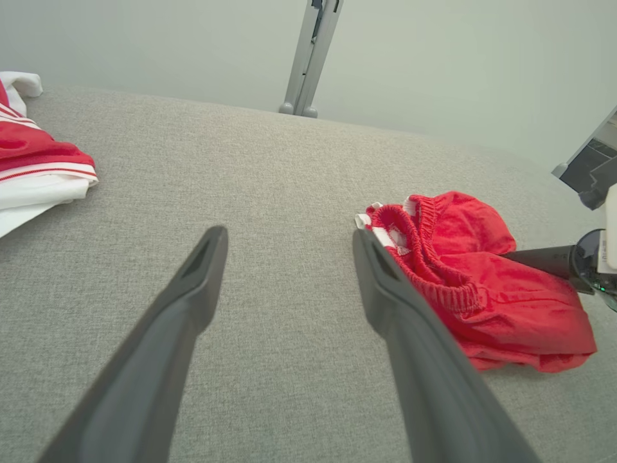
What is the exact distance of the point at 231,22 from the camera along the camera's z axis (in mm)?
654

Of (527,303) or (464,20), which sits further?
(464,20)

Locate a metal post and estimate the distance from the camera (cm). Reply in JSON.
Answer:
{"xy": [313, 58], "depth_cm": 76.0}

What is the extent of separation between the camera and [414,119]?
94.0 centimetres

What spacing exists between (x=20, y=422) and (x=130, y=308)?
7.6 centimetres

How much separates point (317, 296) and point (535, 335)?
150mm

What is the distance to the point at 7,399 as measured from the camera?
0.473 ft

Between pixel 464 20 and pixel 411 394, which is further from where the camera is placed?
pixel 464 20

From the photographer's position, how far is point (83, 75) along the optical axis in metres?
0.64

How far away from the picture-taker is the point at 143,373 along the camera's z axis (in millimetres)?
59

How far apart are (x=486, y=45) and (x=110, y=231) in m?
0.98

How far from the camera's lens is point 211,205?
27.0 centimetres

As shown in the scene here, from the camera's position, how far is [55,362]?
0.529ft

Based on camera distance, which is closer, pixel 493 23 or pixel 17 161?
pixel 17 161

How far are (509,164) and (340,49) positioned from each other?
46.4 centimetres

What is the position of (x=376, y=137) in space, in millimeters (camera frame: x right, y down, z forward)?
(106, -147, 494)

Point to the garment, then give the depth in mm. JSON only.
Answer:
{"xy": [480, 290], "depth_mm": 215}

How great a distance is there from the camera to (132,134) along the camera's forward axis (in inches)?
12.23

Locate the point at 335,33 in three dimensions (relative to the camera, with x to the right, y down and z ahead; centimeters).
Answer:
(6.5, -47.1, 73.1)
